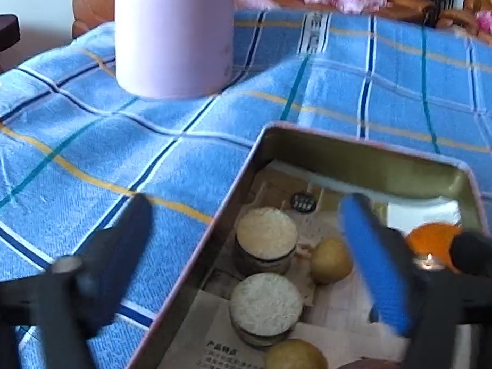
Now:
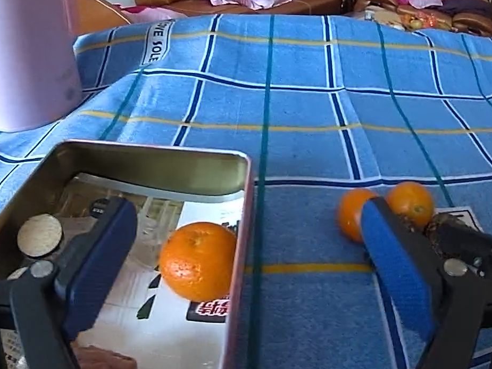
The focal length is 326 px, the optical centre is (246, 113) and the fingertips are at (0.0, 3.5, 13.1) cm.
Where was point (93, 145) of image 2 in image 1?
[304, 133]
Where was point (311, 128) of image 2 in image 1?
[469, 146]
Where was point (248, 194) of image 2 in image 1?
[476, 204]
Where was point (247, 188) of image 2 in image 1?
[479, 196]
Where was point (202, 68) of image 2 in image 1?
[369, 68]
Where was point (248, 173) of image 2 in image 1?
[470, 183]
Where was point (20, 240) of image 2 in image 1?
[242, 238]
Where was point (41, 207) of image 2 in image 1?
[242, 196]
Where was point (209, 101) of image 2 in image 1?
[376, 103]
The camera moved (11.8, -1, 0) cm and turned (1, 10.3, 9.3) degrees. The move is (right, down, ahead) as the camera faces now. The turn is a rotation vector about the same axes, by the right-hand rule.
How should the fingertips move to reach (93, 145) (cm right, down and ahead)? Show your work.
Same point in image 1: (304, 133)
Lens distortion: too large to triangulate
Depth by eye ≈ 21.9 cm
Right of the camera ≈ -11.2 cm
Down from the camera ≈ 2.3 cm
Offset = (right, down, depth) - fingertips = (-11.2, 2.3, 21.9) - (0.0, 3.5, 13.1) = (-11.2, -1.2, 8.8) cm
If I closed now, would that point be between the fingertips? no
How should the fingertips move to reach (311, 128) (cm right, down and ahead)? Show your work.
Same point in image 1: (469, 146)
Lens distortion: too large to triangulate
Depth by eye ≈ 31.4 cm
Right of the camera = (x - centre x) × depth / focal length = (311 - 246) × 31.4 / 326 = 6.3 cm
Down from the camera = (y - centre y) × depth / focal length = (128 - 113) × 31.4 / 326 = 1.4 cm
Offset = (right, down, depth) - fingertips = (6.3, 1.4, 31.4) - (0.0, 3.5, 13.1) = (6.3, -2.1, 18.3) cm
If I closed now, would that point be between the fingertips? no
